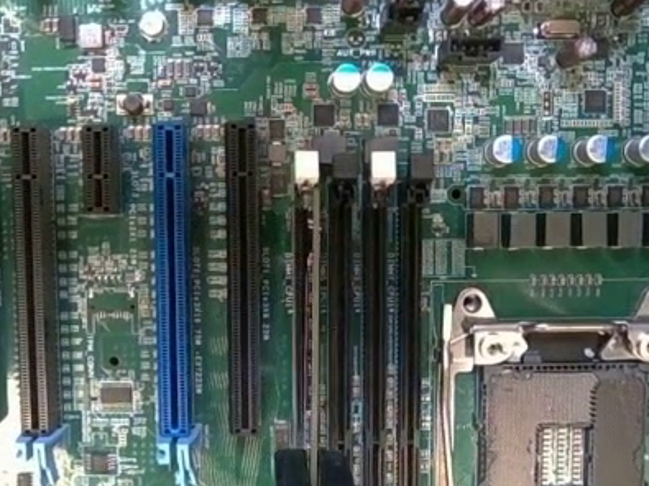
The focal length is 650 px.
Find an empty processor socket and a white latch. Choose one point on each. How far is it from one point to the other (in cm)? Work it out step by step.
Empty processor socket: at (562, 449), depth ≈ 19.3 cm
White latch: at (306, 166), depth ≈ 17.3 cm
Gap in the image plane ≈ 11.3 cm
Depth gap = 19.3 - 17.3 = 2.0 cm
Distance = √(gap in the image plane² + depth gap²) = √(11.3² + 2.0²) = 11.5 cm
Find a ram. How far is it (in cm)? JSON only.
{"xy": [306, 317], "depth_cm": 19.2}
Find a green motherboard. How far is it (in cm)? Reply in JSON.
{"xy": [115, 69], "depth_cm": 19.0}
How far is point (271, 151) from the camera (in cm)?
19.0
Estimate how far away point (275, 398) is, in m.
0.195
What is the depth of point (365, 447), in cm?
19.3
